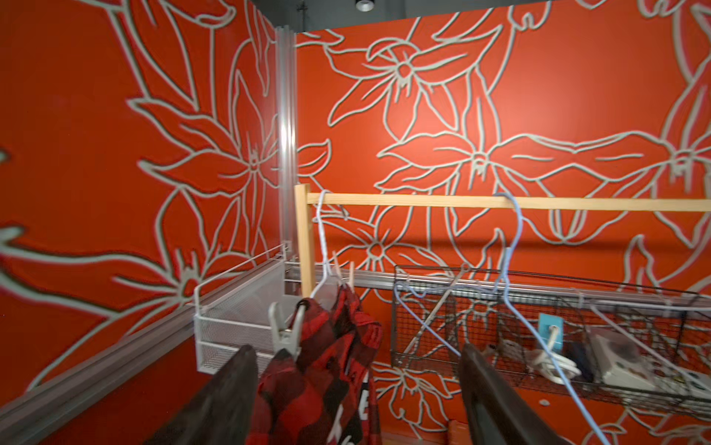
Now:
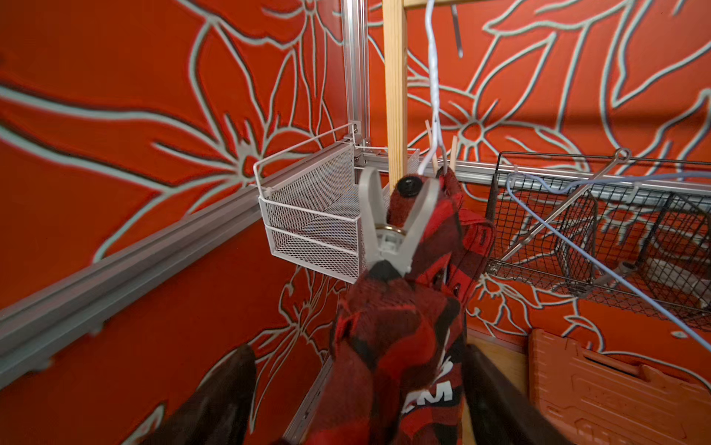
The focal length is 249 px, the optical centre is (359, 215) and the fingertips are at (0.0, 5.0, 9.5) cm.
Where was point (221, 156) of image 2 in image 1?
[167, 282]
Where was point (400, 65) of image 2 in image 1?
[306, 225]
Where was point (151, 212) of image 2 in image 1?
[94, 336]
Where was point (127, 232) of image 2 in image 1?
[67, 358]
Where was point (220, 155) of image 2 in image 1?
[166, 281]
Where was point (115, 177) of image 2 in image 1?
[74, 308]
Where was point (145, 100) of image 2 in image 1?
[116, 246]
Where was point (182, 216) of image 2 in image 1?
[120, 338]
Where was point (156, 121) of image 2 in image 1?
[120, 260]
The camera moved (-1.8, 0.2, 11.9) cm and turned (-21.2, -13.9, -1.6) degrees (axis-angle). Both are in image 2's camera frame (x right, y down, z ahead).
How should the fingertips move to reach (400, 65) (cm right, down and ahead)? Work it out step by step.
In image 1: (306, 225)
Lens distortion: small, but non-square pixels can throw off triangulation
Depth by eye: about 19.4 cm
Right of the camera: about 3.2 cm
Down from the camera: about -10.9 cm
Offset = (right, down, depth) - fingertips = (3.2, -10.9, 19.4) - (0.0, 5.0, 9.5) = (3.2, -15.9, 9.9) cm
Would closing now pinch that exact spot? no
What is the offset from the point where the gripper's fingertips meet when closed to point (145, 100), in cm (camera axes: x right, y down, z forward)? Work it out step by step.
In image 1: (116, 246)
Lens distortion: small
Without the rotation = (116, 246) rotated by (21.2, 13.9, 1.6) degrees = (209, 150)
Shift in x = 209 - 145 = 64 px
Pixels from centre = 209 - 359 = -150 px
Depth = (focal length * move right - pixels from centre * move ahead) / shift = (249 * (-1.8) - (-150) * 11.9) / 64 = (-448.2 - (-1785)) / 64 = 1336.8 / 64 = 20.9 cm
Right of the camera: about -18.0 cm
Down from the camera: about -9.0 cm
Offset = (right, down, depth) - fingertips = (-18.0, -9.0, 20.9) - (0.0, 5.0, 9.5) = (-18.0, -14.0, 11.4) cm
Would closing now pinch that exact spot? no
